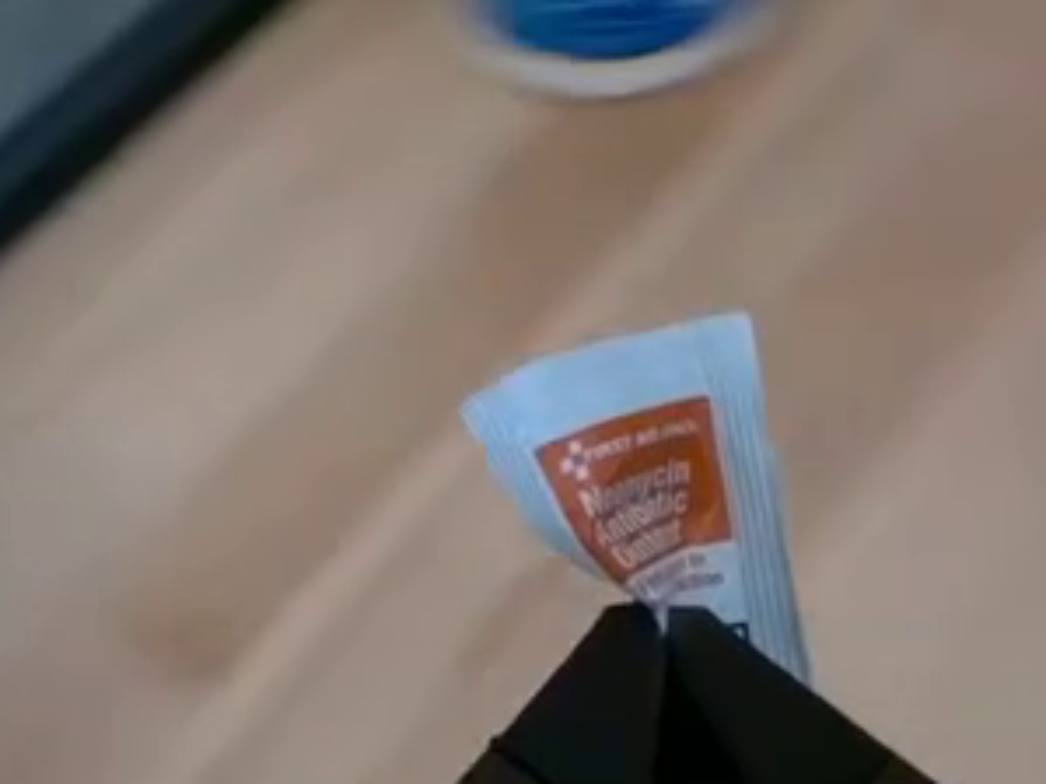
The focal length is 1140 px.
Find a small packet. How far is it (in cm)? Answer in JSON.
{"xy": [645, 495], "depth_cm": 11.0}
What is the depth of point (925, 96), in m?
0.342
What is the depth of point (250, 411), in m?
0.308
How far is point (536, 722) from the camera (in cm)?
7.9
